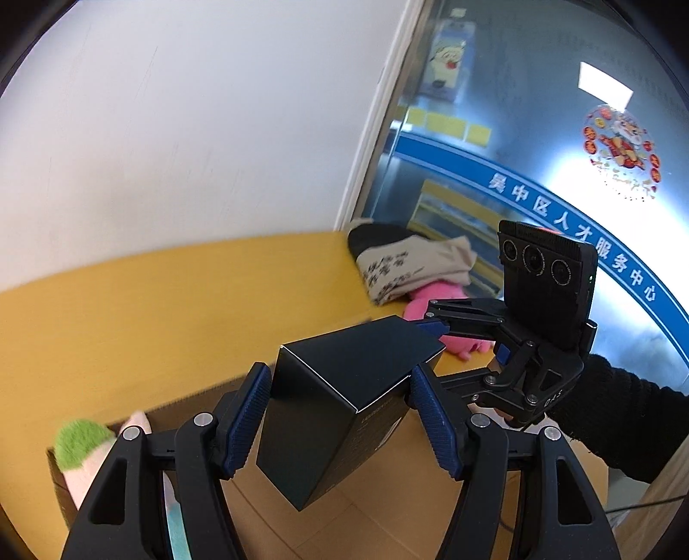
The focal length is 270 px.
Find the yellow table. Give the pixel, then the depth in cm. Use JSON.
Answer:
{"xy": [150, 310], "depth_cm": 37.7}

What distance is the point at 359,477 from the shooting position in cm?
24.4

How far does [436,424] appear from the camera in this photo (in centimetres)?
7.9

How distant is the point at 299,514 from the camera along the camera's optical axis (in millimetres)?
194

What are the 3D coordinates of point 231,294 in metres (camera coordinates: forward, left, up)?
(0.473, 0.207, -0.011)

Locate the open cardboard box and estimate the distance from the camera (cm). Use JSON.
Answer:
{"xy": [387, 495], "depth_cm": 23.0}

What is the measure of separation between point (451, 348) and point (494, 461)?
1.494 ft

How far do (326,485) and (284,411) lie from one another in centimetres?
5.7

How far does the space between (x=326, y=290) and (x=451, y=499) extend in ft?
1.49

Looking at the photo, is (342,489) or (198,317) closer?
(342,489)

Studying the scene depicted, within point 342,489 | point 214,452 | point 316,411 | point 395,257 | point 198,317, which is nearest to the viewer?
point 214,452

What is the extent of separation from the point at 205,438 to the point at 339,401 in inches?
1.91

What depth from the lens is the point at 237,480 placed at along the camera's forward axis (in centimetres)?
21.1

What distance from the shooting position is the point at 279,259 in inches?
24.55

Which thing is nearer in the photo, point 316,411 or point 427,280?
point 316,411

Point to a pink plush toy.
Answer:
(429, 293)

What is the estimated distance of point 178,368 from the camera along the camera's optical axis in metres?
0.31

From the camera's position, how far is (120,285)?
0.40m

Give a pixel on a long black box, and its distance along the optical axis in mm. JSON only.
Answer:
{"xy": [344, 400], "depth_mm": 89}

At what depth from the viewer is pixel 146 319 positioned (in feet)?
1.18

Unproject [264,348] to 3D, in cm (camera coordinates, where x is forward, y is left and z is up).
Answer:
(39.0, 11.8, -9.1)
